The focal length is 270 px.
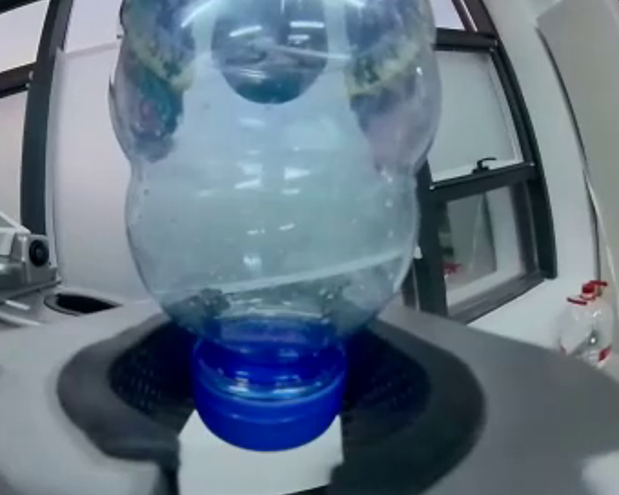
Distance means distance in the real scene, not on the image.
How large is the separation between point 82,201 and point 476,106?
207.2 cm

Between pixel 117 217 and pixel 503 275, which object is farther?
pixel 503 275

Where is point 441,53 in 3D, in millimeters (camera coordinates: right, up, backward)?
(799, 1032, -1239)

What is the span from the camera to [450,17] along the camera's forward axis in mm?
1311

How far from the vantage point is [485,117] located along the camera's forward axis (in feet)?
4.457

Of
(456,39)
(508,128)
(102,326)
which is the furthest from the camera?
(508,128)

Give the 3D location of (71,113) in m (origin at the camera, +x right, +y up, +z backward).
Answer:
(-1.061, 0.524, -0.849)

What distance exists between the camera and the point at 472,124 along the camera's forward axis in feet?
4.392

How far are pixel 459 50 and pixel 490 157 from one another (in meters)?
0.652

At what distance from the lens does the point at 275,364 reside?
82 mm

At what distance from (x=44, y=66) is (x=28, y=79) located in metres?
0.113

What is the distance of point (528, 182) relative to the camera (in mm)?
1442

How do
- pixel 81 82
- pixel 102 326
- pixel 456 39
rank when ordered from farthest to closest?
1. pixel 456 39
2. pixel 81 82
3. pixel 102 326

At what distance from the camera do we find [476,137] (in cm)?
135.0

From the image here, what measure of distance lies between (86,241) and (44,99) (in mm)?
672

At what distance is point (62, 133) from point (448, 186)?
1803mm

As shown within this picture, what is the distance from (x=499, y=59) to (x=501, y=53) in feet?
0.126

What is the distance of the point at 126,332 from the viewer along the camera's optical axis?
2.91 inches

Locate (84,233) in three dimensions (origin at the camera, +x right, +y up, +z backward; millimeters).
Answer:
(-928, -2, -949)

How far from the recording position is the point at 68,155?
878mm

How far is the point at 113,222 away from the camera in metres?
0.977

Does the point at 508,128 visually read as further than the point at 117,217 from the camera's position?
Yes
